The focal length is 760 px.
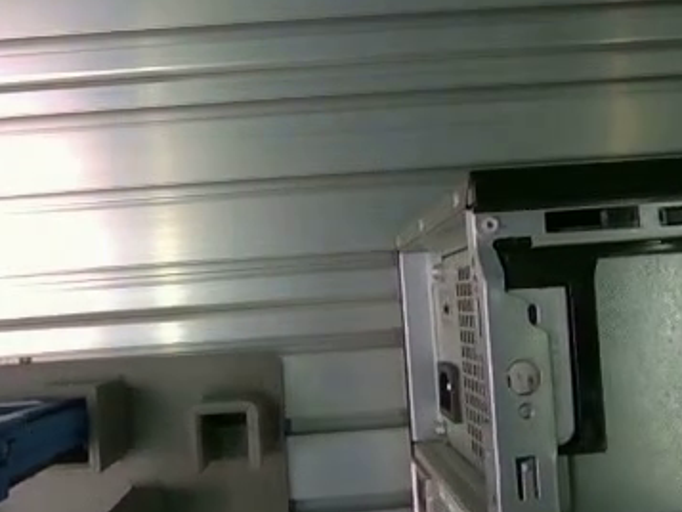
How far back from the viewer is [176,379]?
363mm

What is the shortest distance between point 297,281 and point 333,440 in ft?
0.262

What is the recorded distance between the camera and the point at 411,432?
363 millimetres

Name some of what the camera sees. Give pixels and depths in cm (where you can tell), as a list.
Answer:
- grey holder (170, 476): 35.8 cm
- tabletop (94, 92): 37.7 cm
- blue plastic rails (10, 449): 24.2 cm
- open computer case (478, 381)

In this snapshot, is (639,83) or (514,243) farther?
(639,83)

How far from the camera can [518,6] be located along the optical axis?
38.9 cm

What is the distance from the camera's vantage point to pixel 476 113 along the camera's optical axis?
0.384 meters

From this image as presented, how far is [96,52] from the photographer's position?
1.241 feet

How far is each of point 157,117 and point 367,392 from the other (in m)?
0.172

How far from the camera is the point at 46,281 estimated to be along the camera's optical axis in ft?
1.214

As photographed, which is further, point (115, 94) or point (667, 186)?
point (115, 94)

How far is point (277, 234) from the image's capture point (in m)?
0.375

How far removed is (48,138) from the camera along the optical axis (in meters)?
0.374

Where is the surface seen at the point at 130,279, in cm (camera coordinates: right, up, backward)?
(-10.4, -1.2, -37.1)

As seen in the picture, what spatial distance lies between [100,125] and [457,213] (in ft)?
0.728

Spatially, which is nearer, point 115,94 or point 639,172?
point 639,172

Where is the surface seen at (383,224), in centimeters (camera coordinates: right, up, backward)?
(2.1, 1.5, -37.8)

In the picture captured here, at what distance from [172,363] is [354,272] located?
3.91 inches
